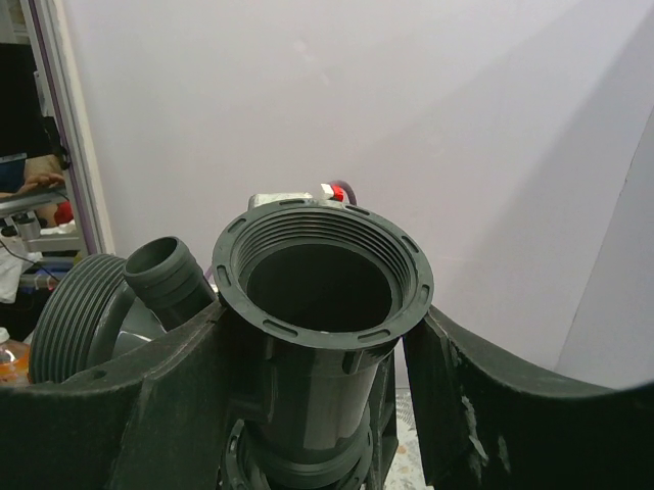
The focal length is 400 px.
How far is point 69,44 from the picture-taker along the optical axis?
2.137 feet

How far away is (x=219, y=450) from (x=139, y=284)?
0.06 meters

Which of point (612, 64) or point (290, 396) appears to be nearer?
point (290, 396)

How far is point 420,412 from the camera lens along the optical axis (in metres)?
0.11

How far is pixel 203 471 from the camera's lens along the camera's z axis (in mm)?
93

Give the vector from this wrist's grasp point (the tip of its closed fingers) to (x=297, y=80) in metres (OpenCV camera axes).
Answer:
(-0.050, -0.316, 0.551)

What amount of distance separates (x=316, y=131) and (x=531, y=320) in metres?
0.67

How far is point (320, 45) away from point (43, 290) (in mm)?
1162

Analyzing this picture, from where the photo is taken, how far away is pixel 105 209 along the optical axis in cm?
76.1

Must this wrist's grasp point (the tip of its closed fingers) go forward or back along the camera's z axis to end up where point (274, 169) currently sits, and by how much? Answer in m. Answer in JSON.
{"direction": "forward", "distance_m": 0.614}

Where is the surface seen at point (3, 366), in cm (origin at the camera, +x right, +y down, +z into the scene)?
(-63.9, 23.2, 78.3)

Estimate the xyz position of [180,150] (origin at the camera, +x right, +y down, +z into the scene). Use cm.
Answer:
(-27.1, -18.3, 73.7)

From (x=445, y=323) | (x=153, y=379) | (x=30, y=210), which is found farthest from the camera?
(x=30, y=210)

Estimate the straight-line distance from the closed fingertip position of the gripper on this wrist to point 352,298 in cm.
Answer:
1.7

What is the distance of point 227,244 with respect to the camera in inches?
5.06

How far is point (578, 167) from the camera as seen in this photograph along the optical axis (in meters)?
0.79

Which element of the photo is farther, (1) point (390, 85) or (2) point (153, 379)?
(1) point (390, 85)

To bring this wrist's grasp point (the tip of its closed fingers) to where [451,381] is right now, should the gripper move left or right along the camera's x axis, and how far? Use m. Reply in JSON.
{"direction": "right", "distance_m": 0.027}

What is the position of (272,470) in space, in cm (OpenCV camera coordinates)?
(-2.2, 8.7, 15.7)

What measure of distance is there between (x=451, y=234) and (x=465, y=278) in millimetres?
116

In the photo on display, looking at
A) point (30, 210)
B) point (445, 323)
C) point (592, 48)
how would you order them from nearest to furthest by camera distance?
point (445, 323)
point (592, 48)
point (30, 210)

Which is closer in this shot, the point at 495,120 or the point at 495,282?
the point at 495,120

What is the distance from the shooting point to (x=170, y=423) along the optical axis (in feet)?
0.24

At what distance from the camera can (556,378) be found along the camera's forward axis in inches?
2.83

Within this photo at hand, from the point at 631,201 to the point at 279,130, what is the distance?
0.71 m

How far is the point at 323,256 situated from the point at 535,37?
747 mm

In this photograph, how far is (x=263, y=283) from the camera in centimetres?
15.3
